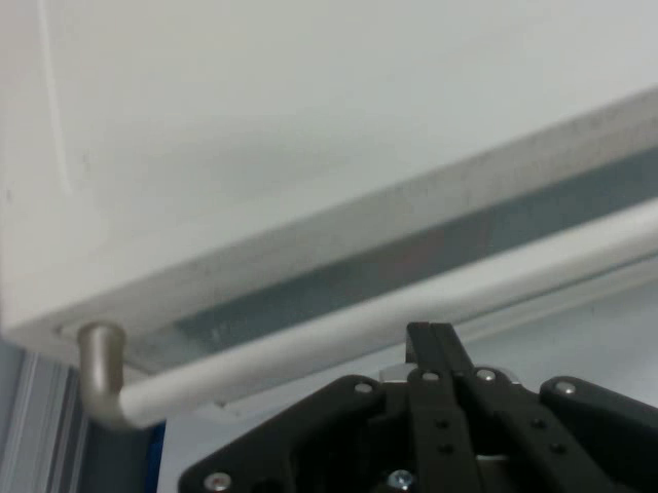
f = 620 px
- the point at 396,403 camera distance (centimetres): 13.2
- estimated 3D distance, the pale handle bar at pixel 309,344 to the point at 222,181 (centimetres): 9.2
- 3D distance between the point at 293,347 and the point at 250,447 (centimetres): 14.8
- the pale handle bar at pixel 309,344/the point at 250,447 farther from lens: pale handle bar at pixel 309,344
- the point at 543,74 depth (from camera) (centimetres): 27.7
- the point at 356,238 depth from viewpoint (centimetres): 29.6
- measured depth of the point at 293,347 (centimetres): 25.9
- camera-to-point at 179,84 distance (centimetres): 32.6
